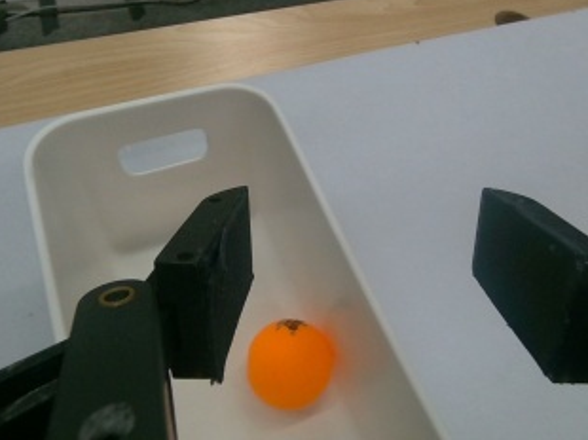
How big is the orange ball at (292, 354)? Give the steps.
Actual size: about 4.3 cm
Opposite edges: (292, 319), (292, 408)
Size in pixels = 408 - 319 = 89 px
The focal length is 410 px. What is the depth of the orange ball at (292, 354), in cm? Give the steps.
Depth = focal length * actual size / size in pixels = 410 * 4.3 / 89 = 19.8 cm
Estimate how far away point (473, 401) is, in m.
0.223
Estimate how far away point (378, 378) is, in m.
0.156
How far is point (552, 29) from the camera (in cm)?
41.5
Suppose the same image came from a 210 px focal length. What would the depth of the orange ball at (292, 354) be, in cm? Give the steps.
Depth = focal length * actual size / size in pixels = 210 * 4.3 / 89 = 10.1 cm
